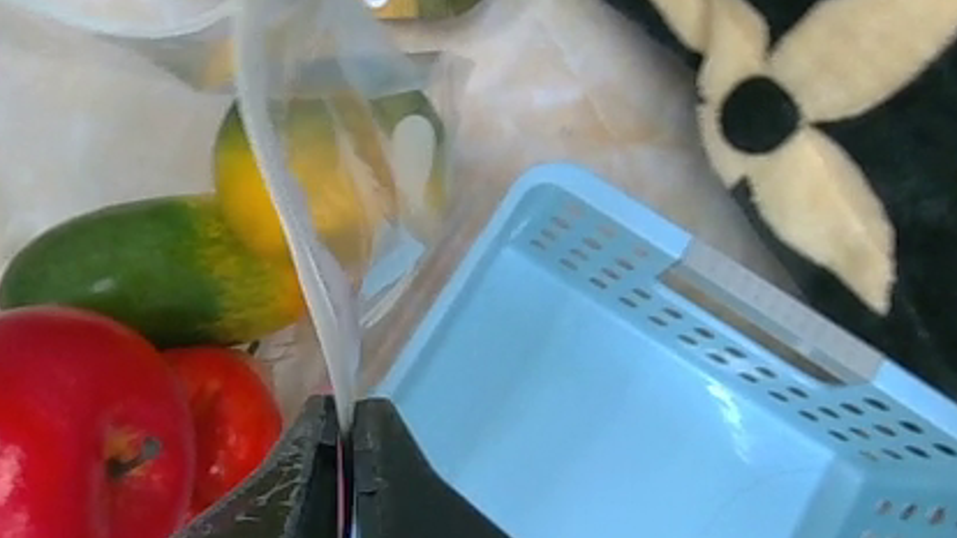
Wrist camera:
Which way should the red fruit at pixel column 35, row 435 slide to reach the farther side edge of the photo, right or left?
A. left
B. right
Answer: B
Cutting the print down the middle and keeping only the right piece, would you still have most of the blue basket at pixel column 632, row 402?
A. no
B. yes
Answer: B
